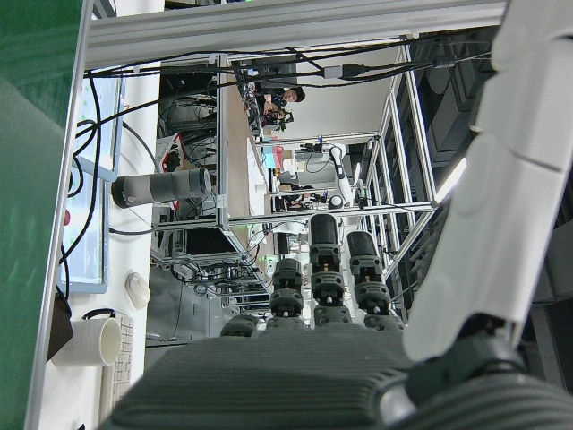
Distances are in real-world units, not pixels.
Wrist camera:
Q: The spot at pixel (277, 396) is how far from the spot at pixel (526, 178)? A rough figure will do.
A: About 12 centimetres, straight-line.
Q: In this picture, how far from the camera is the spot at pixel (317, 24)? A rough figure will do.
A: Its depth is about 54 centimetres.
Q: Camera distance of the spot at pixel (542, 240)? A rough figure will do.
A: It's 16 centimetres away.
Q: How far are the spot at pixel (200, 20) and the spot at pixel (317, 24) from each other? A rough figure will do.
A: Looks like 16 centimetres.
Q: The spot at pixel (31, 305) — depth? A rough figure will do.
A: It's 29 centimetres away.
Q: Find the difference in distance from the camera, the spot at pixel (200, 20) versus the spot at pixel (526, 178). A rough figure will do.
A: Just about 40 centimetres.
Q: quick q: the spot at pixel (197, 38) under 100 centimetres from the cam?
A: yes
